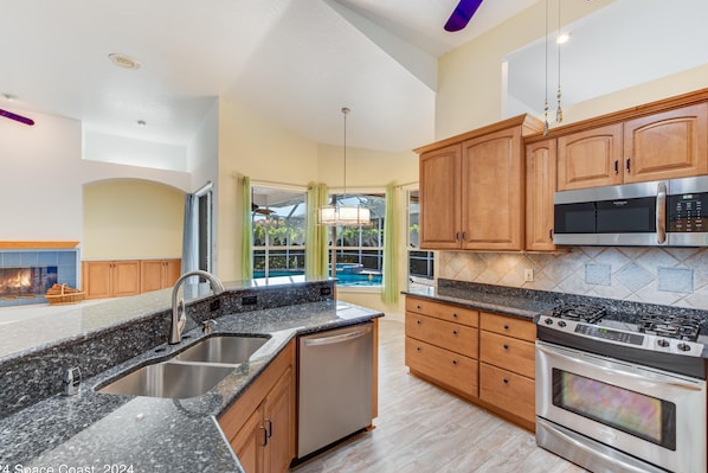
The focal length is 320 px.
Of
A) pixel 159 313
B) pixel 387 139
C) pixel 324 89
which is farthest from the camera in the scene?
pixel 387 139

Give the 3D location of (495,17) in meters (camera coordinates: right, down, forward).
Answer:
(1.28, -1.99, 2.96)

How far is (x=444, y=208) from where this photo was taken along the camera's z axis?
3.14m

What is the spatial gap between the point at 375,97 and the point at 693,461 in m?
3.82

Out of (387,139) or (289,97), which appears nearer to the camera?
(289,97)

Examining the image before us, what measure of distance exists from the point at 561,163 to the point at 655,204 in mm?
636

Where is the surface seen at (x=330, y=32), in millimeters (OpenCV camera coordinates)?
(-212, -1824, 2876)

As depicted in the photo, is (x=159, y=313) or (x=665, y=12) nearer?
(x=159, y=313)

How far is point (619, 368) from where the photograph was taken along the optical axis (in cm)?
185

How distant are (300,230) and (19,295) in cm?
472

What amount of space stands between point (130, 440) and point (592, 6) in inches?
145

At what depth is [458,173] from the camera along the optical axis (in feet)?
9.91

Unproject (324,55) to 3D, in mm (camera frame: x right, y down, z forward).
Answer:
(-293, -1798, 3184)

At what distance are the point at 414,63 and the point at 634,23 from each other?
1749 millimetres

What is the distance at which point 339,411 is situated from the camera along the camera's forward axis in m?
2.07

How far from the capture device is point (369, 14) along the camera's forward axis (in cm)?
284

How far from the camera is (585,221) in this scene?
7.44ft

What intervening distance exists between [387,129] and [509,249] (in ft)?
8.84

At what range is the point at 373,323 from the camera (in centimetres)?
224

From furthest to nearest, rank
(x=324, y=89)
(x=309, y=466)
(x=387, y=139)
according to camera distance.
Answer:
1. (x=387, y=139)
2. (x=324, y=89)
3. (x=309, y=466)

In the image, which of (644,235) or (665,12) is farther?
(665,12)

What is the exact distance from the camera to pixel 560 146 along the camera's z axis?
2.44 meters

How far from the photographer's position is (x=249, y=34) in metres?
3.09
